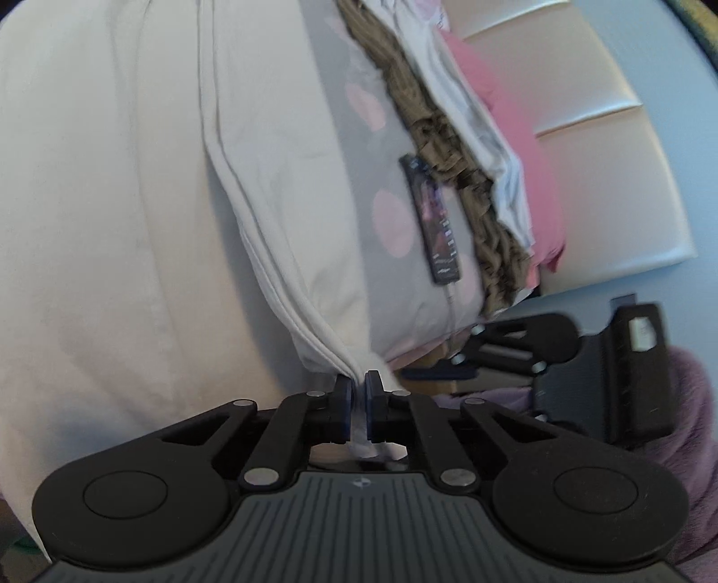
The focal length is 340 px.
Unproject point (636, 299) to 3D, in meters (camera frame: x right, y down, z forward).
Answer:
(0.833, -0.001, 0.764)

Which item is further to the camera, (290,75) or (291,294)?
(290,75)

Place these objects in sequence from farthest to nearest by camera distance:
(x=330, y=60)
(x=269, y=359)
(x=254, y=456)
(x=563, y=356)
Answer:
(x=330, y=60)
(x=563, y=356)
(x=269, y=359)
(x=254, y=456)

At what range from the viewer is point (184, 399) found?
140mm

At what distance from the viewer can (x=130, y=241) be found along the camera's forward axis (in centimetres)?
13.3

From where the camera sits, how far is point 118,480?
0.048 m

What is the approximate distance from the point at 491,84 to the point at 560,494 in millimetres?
857

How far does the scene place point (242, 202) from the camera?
0.169 meters

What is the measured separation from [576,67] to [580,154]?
1.015ft

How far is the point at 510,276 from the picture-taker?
0.515 metres

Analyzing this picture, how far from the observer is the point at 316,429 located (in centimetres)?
9.5

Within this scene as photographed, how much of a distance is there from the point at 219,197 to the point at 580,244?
37.39 inches

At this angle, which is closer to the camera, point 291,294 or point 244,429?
point 244,429

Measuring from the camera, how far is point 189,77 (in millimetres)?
171

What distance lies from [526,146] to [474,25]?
2.218ft

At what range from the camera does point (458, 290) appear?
16.41 inches

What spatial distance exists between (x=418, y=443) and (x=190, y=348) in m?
0.123

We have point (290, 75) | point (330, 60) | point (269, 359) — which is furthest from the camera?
point (330, 60)

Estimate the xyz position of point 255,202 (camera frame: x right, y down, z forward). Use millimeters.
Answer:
(-59, -54, 175)

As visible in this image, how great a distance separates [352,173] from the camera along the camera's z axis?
0.957ft

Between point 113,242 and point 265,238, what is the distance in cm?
7.9

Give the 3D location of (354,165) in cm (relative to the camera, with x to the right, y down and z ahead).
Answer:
(-0.7, -12.6, 29.6)

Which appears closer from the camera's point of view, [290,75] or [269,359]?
[269,359]
